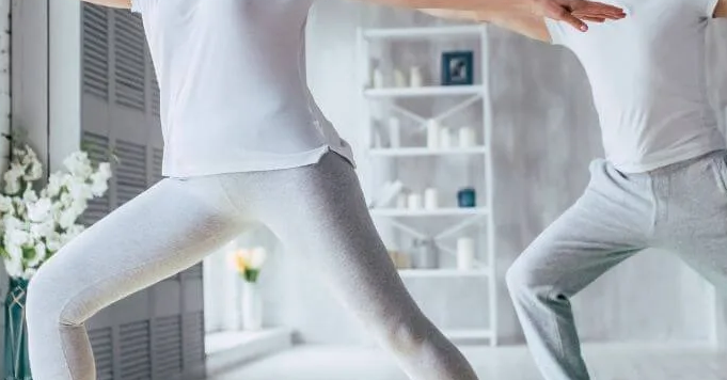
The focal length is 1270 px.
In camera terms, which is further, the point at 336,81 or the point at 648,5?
the point at 336,81

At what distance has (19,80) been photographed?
4.51m

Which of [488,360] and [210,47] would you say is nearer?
[210,47]

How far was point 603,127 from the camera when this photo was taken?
10.4 feet

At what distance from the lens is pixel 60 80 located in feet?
14.7

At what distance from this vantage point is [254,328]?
820 cm

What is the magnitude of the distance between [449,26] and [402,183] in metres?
1.08

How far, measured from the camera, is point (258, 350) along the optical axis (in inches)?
284

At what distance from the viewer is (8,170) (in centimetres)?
438

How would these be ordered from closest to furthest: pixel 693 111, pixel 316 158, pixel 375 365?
pixel 316 158 → pixel 693 111 → pixel 375 365

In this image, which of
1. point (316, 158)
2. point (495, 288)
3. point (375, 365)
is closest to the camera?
point (316, 158)

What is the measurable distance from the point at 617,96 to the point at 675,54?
0.17 m

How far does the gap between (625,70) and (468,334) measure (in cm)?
480

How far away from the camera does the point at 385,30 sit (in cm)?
783

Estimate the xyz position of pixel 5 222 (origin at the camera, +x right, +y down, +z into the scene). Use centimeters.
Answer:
(-117, 11, 413)

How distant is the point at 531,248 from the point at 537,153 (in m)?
4.94

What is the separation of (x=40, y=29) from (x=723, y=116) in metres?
4.63

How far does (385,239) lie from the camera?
8067mm

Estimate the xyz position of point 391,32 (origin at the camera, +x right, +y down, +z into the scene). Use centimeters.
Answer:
(17, -97, 780)

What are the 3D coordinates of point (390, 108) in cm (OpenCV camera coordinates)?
(17, -53, 821)

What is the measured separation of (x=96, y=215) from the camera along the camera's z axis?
474cm

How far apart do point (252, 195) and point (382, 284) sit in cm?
26

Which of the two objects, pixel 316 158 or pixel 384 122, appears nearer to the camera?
pixel 316 158
